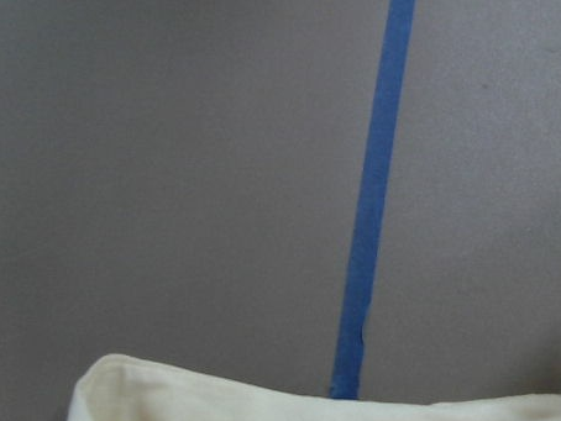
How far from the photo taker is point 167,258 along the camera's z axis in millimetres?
210

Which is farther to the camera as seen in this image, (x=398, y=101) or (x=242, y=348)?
(x=398, y=101)

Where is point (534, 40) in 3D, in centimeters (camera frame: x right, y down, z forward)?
(10.0, -6.7, 22.6)

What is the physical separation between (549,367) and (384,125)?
10.5 centimetres

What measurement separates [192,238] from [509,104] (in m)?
0.132

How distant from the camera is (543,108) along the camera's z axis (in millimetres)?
219

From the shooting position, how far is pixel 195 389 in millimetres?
189

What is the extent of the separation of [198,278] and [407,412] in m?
0.086

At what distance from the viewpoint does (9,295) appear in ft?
0.683

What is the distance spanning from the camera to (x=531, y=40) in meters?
0.226

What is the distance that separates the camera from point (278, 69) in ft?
0.745

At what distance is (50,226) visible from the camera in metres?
0.214

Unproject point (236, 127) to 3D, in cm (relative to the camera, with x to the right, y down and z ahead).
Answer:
(-1.7, -3.2, 22.2)

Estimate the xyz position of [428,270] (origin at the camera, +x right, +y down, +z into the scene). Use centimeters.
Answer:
(5.3, 2.2, 20.5)

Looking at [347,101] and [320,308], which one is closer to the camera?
[320,308]

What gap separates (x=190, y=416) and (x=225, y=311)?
0.037 metres

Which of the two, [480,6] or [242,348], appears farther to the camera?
[480,6]

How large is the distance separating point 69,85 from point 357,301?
0.457 ft

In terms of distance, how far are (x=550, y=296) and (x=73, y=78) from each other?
19.8cm

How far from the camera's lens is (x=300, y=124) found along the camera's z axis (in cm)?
22.1

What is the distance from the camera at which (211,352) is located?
0.200 meters
